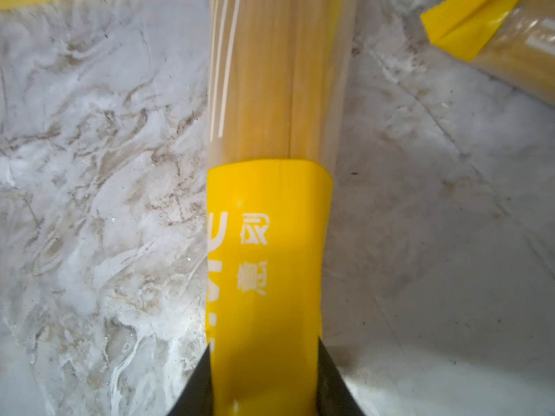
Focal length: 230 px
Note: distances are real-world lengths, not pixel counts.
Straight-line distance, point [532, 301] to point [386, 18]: 14.8 centimeters.
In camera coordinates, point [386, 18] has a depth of 13.1 centimeters.
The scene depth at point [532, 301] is 11.2 centimeters.
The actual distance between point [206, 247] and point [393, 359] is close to 12.2 centimeters.
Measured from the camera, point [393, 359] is 12.5 centimeters away.
